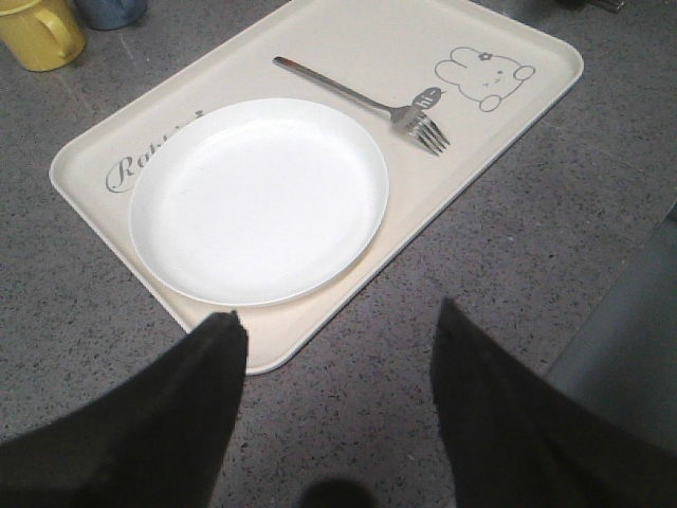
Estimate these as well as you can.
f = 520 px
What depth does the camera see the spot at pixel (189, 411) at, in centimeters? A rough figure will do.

9 centimeters

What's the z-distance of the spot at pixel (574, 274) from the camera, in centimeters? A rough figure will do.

33 centimeters

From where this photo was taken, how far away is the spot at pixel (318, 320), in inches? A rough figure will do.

13 inches

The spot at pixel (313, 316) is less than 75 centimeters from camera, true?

Yes

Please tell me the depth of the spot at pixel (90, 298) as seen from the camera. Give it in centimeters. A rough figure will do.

35 centimeters

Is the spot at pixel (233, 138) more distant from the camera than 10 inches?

Yes

